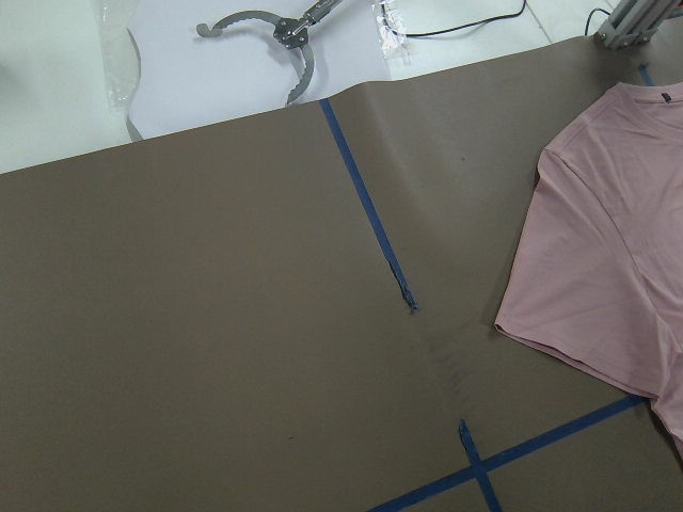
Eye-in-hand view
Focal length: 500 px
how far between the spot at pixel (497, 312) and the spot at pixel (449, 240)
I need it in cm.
8 centimetres
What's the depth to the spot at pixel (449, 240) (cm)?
50 centimetres
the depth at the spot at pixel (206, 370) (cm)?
43 centimetres
